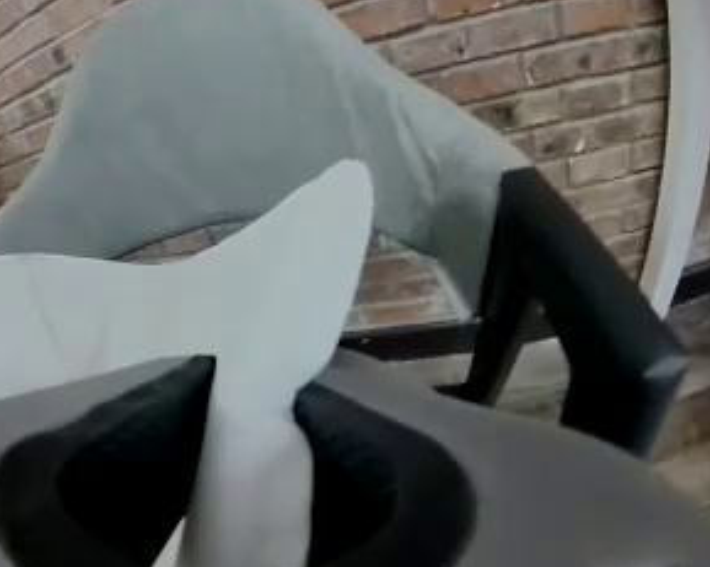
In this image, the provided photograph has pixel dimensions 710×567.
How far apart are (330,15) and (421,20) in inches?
9.38

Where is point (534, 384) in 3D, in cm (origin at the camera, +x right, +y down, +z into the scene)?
(37.7, 21.7, 82.0)

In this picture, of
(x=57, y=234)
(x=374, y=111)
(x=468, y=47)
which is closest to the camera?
(x=374, y=111)

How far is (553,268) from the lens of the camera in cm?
14.5

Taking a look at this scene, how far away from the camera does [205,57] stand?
27.8cm

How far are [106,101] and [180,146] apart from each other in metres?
0.096

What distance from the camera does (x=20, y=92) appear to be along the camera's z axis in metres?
0.429

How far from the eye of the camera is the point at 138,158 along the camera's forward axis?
0.328m

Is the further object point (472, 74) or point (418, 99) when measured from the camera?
point (472, 74)

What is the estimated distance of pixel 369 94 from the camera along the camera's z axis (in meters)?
0.247

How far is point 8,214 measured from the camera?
27.6cm

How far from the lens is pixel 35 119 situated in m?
0.469

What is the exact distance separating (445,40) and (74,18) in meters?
0.562

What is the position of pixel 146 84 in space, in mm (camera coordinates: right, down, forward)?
(-199, -192, 290)

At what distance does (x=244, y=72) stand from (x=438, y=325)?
0.632 metres

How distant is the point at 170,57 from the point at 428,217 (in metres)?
0.275

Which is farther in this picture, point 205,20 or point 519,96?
point 519,96

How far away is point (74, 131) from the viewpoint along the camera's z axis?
294 millimetres

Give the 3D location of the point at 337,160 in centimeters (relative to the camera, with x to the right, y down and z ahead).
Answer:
(-1.1, -10.1, 30.3)

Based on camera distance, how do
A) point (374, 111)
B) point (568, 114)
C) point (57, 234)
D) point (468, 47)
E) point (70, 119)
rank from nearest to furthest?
1. point (374, 111)
2. point (70, 119)
3. point (57, 234)
4. point (468, 47)
5. point (568, 114)

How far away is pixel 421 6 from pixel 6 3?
680mm

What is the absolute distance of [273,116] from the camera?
0.300 m

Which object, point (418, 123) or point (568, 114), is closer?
point (418, 123)
